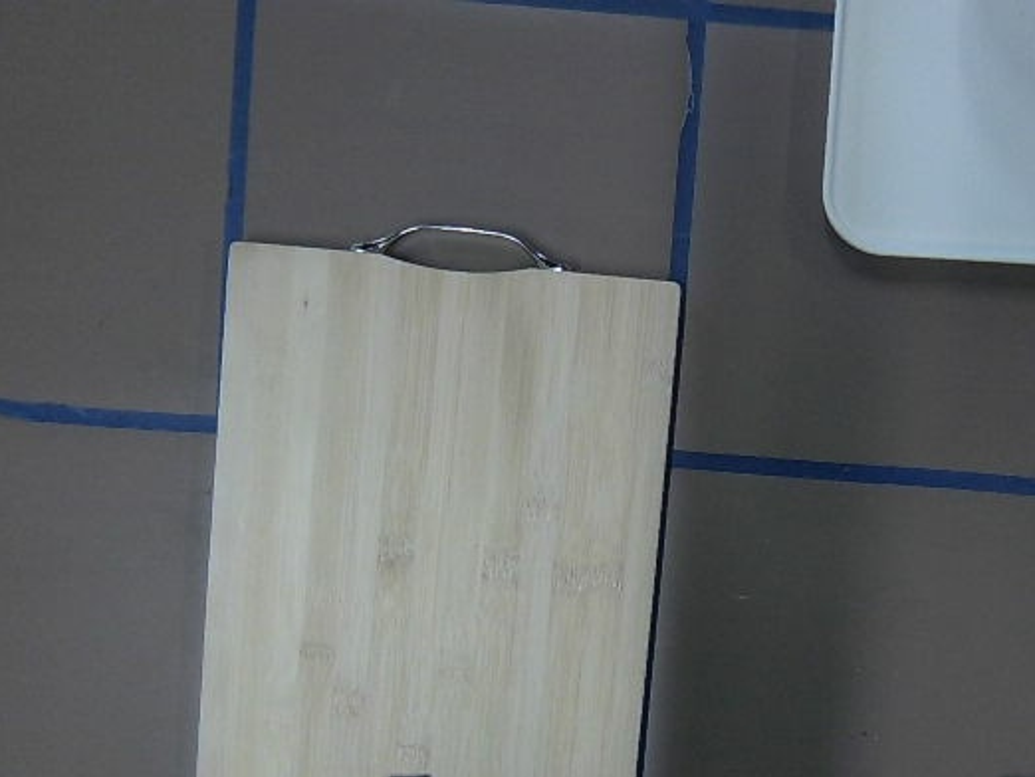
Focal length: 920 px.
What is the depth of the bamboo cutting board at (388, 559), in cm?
50.4
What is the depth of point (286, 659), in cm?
50.7
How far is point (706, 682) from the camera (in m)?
0.51
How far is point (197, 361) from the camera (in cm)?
50.3
